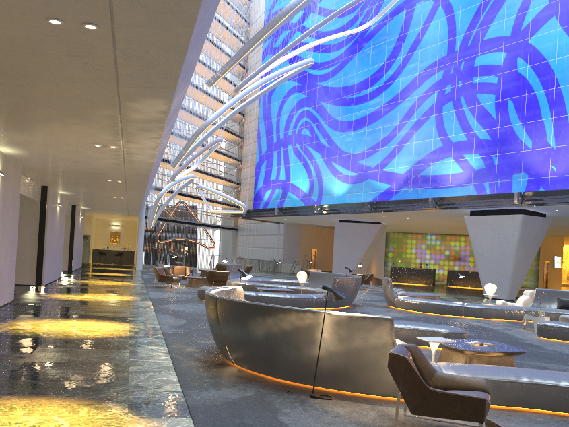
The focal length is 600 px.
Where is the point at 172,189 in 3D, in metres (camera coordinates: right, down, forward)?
(-10.03, -2.13, 53.50)

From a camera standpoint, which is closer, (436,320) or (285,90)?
(436,320)

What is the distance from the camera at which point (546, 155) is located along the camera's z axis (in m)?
26.3

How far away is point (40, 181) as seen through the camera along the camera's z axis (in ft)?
62.7

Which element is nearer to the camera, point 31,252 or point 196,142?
point 31,252

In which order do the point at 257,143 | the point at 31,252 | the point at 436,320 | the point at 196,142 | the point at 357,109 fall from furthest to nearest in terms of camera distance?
1. the point at 257,143
2. the point at 357,109
3. the point at 196,142
4. the point at 31,252
5. the point at 436,320

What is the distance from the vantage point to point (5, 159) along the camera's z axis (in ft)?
43.2

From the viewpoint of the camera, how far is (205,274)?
32.7 metres

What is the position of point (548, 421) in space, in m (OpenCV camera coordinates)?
(2.80, 2.21, 6.29)

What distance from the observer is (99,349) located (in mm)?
8895

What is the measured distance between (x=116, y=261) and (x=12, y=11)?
39.9 metres

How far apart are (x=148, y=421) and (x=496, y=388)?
386 centimetres

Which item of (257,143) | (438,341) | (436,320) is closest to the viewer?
(438,341)

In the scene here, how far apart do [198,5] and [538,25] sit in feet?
87.0

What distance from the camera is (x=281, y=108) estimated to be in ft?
151

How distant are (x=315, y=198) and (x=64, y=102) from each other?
3342 centimetres

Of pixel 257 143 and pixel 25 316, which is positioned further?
pixel 257 143

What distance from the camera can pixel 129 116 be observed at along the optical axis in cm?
859

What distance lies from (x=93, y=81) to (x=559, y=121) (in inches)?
933

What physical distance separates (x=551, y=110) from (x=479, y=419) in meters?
24.0

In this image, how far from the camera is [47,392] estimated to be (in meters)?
6.21

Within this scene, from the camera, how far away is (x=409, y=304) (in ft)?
61.2

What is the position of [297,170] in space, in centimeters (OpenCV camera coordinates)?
(96, -306, 4323)
